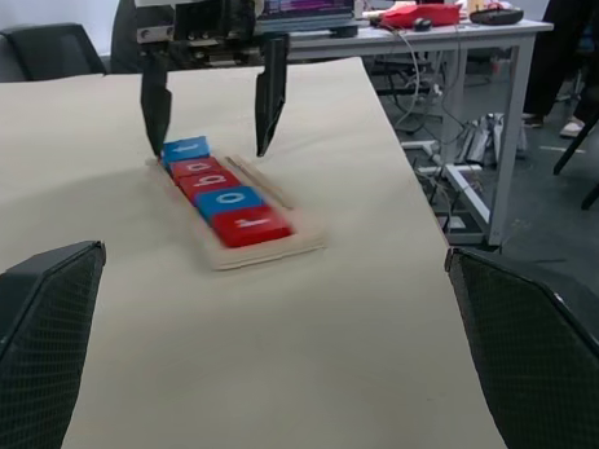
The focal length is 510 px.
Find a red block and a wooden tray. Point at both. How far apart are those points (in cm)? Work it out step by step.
Red block: at (250, 227), depth ≈ 26.2 cm
Wooden tray: at (311, 237), depth ≈ 25.9 cm
Gap in the image plane ≈ 3.1 cm
Depth gap = 26.2 − 25.9 = 0.3 cm
Total distance = √(gap in the image plane² + depth gap²) = √(3.1² + 0.3²) = 3.1 cm
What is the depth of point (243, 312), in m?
0.211
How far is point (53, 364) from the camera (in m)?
0.075
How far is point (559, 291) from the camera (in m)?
0.071
